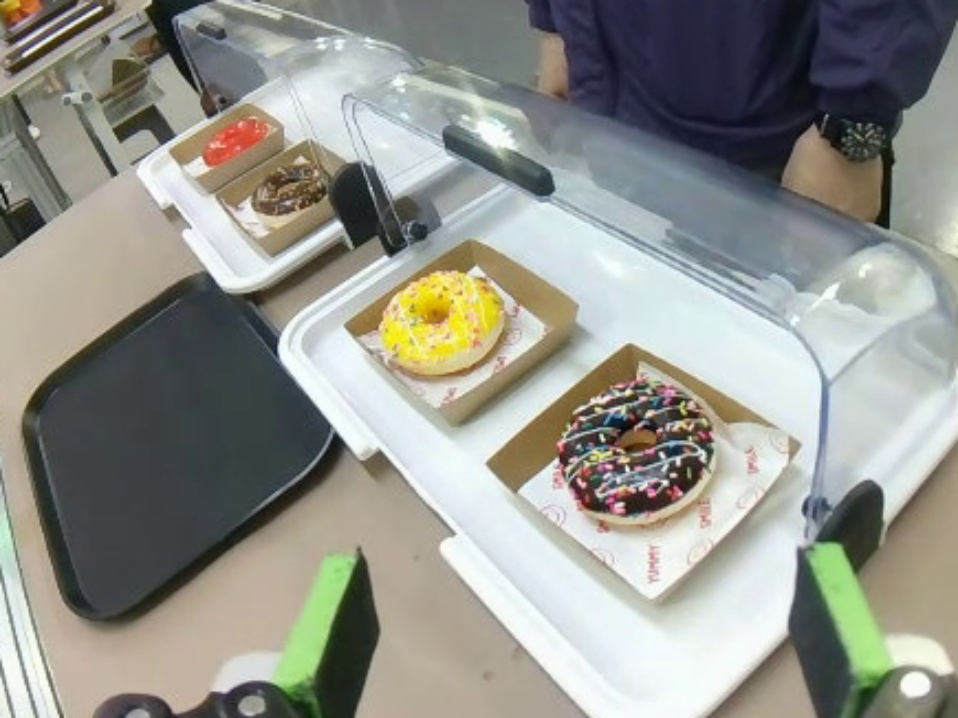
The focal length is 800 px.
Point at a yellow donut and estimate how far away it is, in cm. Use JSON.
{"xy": [441, 327], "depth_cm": 56.5}
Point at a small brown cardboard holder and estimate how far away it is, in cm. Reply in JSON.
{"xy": [534, 294], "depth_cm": 58.6}
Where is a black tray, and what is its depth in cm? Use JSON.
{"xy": [170, 434], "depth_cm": 62.2}
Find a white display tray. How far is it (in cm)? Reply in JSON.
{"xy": [646, 668], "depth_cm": 39.1}
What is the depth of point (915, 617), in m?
0.362
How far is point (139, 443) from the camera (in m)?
0.625
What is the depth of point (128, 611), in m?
0.503
